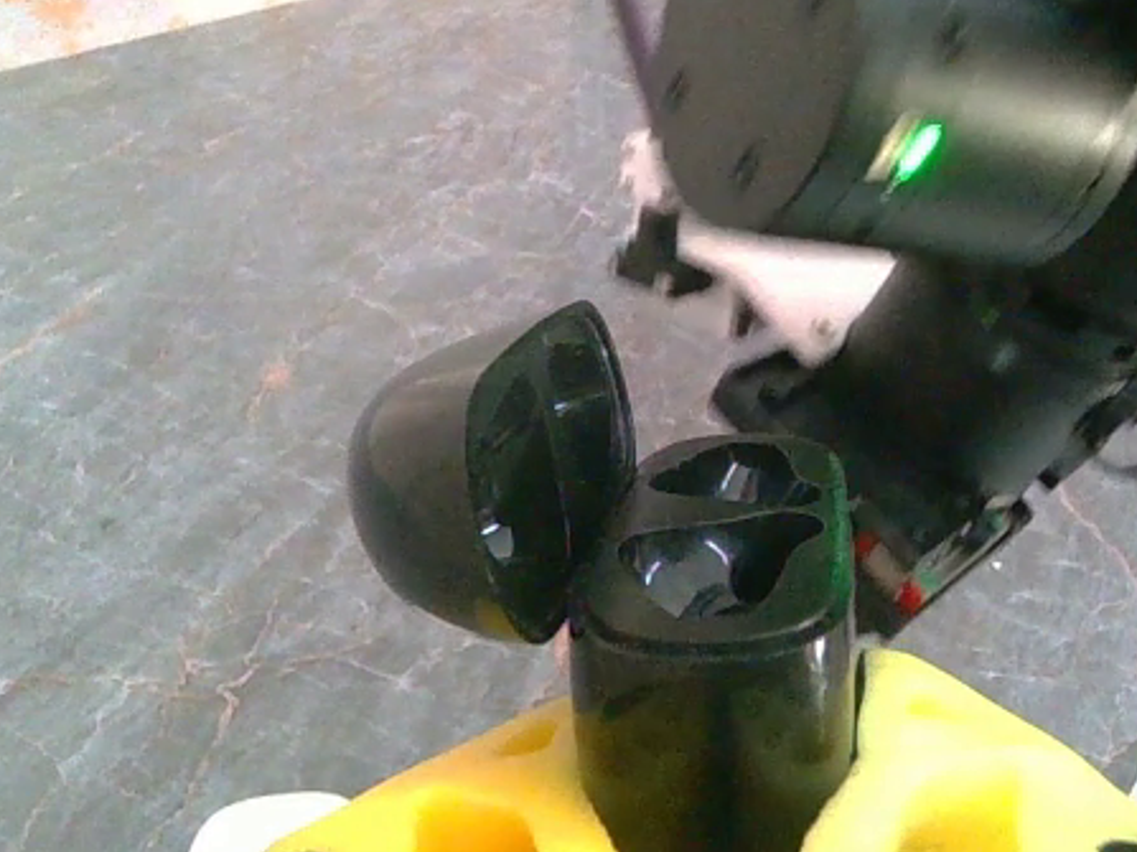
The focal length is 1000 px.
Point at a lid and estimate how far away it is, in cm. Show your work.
Pixel: (494, 461)
Edges: (455, 343), (548, 637)
Span in the image = √((548 − 455)² + (637 − 343)²) = 308 px
Real span ≈ 2.4 cm
Depth = focal length × real span / span in the image = 1000 × 2.4 / 308 = 7.8 cm
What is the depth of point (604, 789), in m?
0.069
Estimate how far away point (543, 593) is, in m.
0.072
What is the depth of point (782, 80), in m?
0.140
